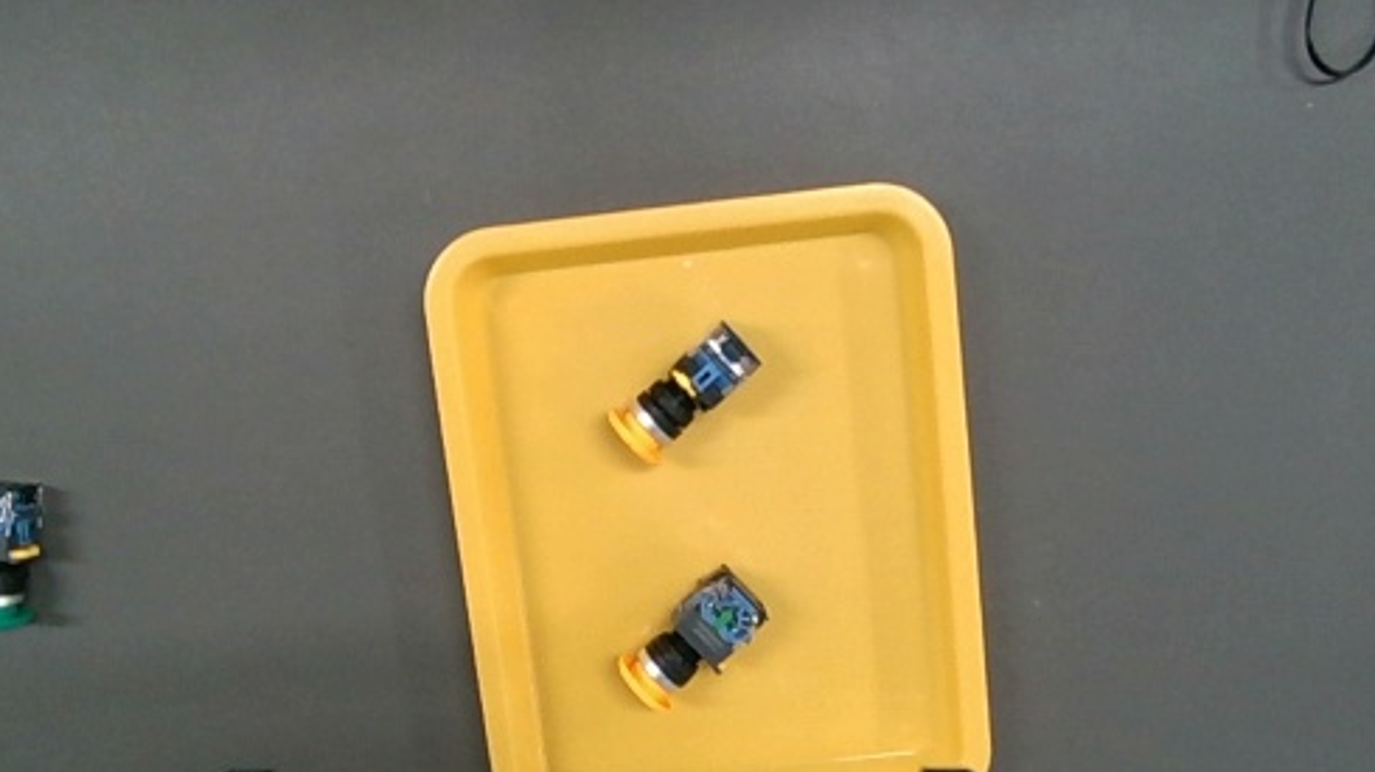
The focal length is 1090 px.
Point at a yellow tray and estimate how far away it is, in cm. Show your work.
Pixel: (826, 484)
Edge pixels: (462, 545), (970, 493)
Apparent size = sqrt((970 - 462)^2 + (545 - 493)^2) = 511 px
Real size ≈ 26.4 cm
Depth = focal length * real size / apparent size = 1090 * 26.4 / 511 = 56.3 cm
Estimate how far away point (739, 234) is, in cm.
55.3
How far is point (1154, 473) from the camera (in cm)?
57.6
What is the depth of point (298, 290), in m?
0.581
